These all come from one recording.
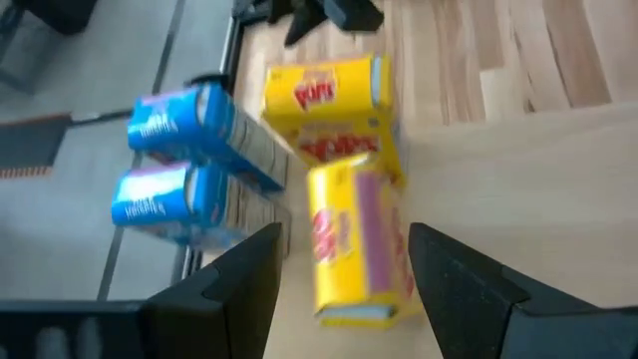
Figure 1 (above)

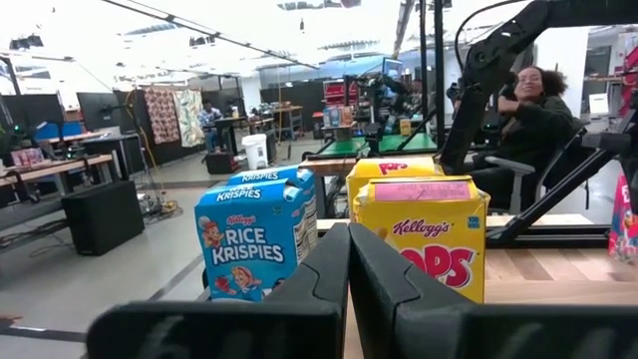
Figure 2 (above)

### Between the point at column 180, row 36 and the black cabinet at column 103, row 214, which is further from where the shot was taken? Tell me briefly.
the point at column 180, row 36

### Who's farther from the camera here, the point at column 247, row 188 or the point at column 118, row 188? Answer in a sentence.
The point at column 118, row 188 is more distant.

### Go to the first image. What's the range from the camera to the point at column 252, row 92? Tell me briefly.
Somewhere near 58.0 cm.

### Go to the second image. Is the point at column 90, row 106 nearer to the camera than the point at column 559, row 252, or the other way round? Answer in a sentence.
That would be the point at column 559, row 252.

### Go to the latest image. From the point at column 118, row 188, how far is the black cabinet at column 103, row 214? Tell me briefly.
approx 30.2 cm

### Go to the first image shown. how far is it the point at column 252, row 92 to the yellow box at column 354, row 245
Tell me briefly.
~48.2 cm

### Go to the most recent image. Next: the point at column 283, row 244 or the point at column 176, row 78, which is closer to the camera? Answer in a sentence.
The point at column 283, row 244 is closer.

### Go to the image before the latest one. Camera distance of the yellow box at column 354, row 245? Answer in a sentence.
The yellow box at column 354, row 245 sits about 16.2 cm away.

